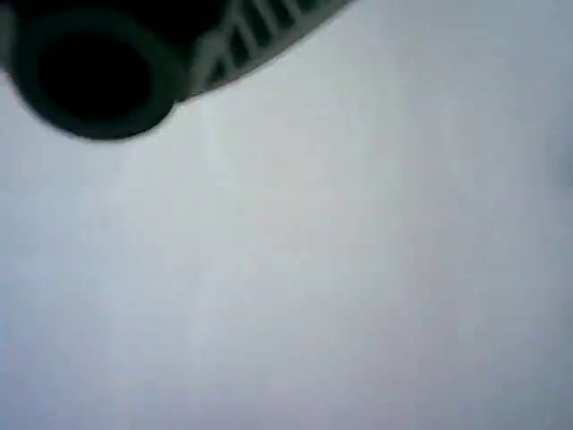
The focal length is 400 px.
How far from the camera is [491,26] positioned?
0.196 metres

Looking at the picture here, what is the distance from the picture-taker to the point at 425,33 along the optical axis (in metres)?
0.197

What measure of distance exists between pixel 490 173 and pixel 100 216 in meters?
0.218

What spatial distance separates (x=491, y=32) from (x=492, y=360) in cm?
19.1

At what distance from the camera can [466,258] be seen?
0.768ft

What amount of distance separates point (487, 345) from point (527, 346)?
2.5cm

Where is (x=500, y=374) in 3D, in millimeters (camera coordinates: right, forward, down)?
(130, 257, 101)

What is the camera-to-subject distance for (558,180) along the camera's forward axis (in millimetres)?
219

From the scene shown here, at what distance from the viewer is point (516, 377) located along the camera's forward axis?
258mm

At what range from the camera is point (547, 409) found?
0.264 metres

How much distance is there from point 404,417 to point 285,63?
23.5 cm

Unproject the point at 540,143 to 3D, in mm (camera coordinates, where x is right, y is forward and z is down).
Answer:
(128, 213, -38)

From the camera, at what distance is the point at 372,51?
201 mm

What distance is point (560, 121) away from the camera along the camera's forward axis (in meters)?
0.209
